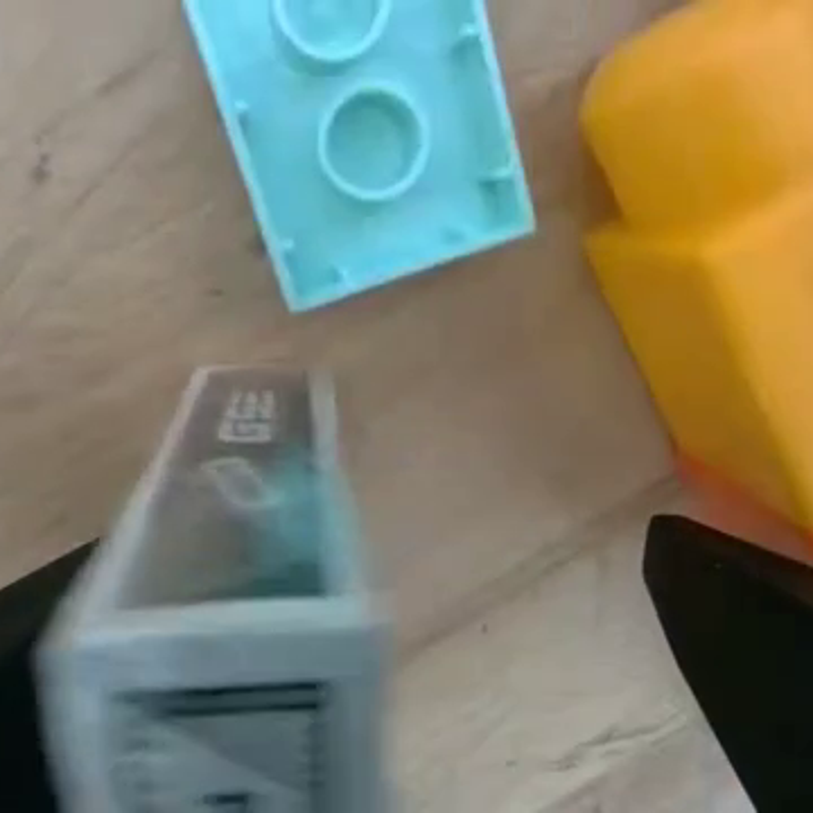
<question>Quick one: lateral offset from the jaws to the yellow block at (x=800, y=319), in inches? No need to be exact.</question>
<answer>Taken left-right from the claw, the yellow block at (x=800, y=319) is located 2 inches to the right.</answer>
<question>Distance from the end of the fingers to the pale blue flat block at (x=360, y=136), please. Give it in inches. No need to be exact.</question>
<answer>The gap between the jaw tips and the pale blue flat block at (x=360, y=136) is about 2 inches.</answer>
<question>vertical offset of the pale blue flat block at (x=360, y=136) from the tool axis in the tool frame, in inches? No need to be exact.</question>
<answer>In the gripper frame, the vertical correction needed to align with the pale blue flat block at (x=360, y=136) is 2 inches up.</answer>
